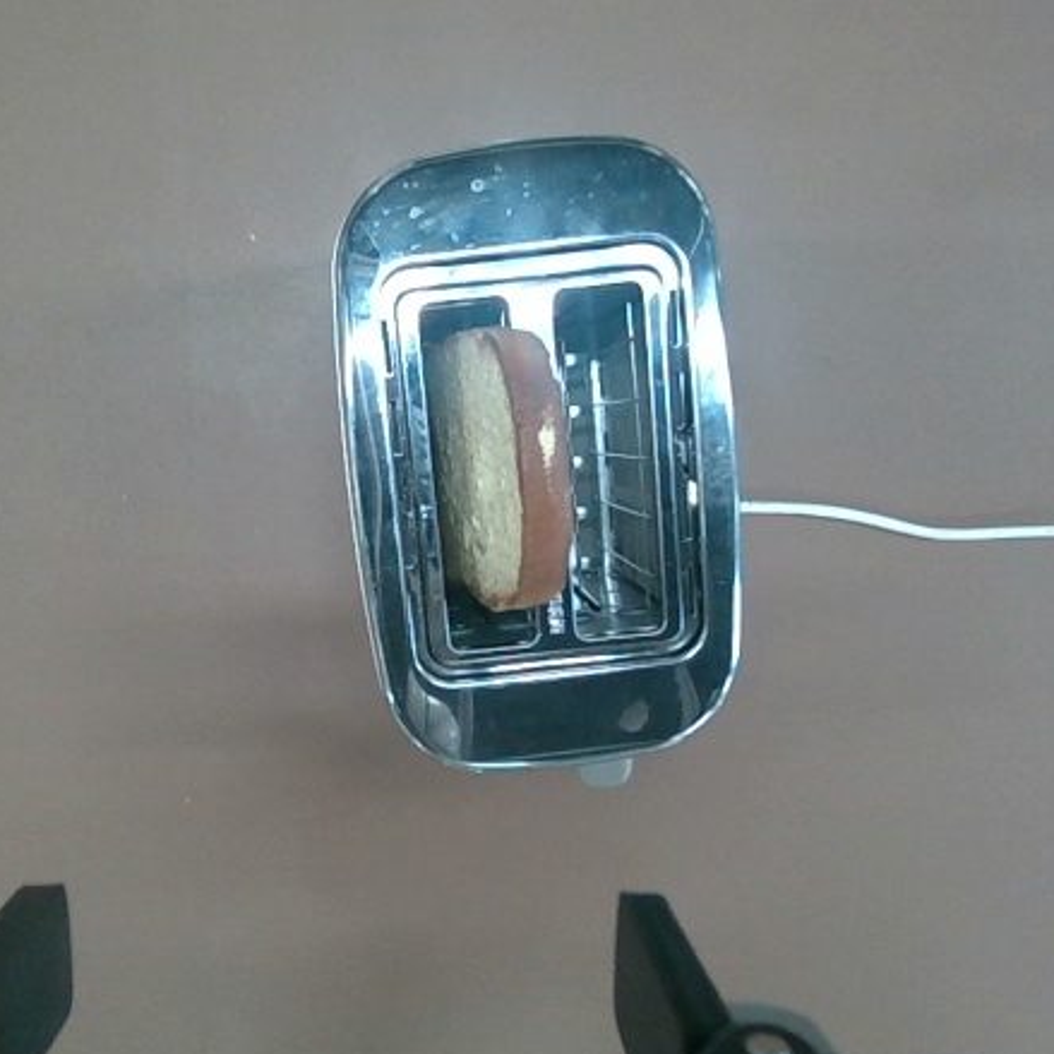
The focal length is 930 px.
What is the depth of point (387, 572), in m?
0.38
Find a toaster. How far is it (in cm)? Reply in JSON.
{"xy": [570, 241], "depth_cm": 35.5}
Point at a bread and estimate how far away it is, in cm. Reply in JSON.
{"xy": [495, 397], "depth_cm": 32.9}
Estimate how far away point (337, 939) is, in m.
0.59
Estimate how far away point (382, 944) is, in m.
0.59
